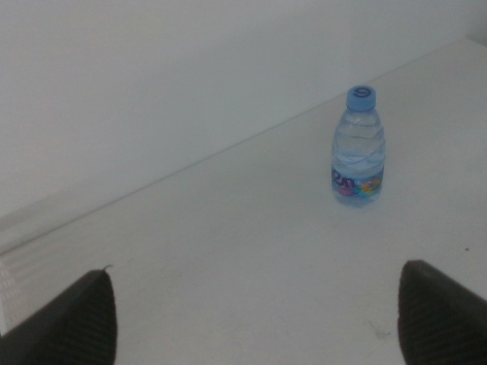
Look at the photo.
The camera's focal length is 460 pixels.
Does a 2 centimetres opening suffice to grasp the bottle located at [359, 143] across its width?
No.
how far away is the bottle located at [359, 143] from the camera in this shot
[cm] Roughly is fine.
53 centimetres.
